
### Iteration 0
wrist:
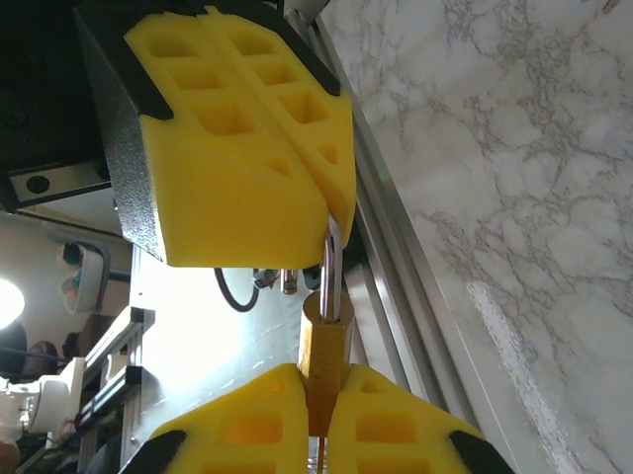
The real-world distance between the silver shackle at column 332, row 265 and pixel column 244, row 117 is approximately 1.4 inches.
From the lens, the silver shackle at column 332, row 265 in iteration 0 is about 3.1 inches away.

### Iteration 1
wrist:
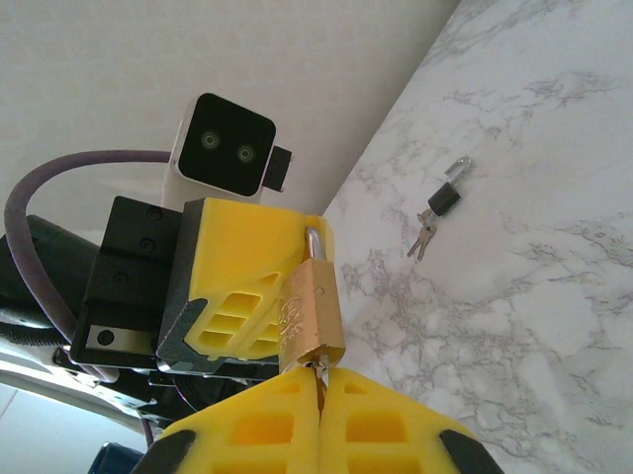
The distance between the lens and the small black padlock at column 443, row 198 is 15.1 inches.

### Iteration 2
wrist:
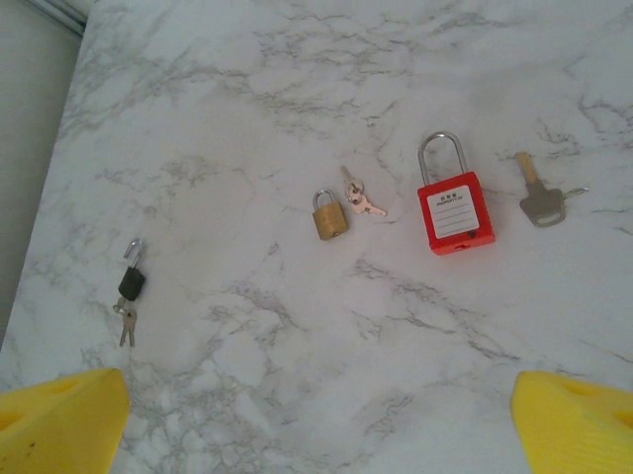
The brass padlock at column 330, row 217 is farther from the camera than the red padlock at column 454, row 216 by 2.3 inches.
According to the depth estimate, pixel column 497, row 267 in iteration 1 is 11.9 inches from the camera.
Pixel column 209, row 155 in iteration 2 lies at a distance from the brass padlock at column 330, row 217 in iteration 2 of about 7.2 inches.
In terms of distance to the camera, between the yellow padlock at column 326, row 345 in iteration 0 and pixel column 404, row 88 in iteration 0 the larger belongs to pixel column 404, row 88 in iteration 0.
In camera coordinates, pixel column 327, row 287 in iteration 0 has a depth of 3.1 inches.
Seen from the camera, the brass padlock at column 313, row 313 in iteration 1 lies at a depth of 3.5 inches.
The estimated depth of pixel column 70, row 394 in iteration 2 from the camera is 3.0 inches.
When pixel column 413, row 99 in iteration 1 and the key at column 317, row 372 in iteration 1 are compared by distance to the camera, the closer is the key at column 317, row 372 in iteration 1.
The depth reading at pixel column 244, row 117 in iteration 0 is 3.1 inches.
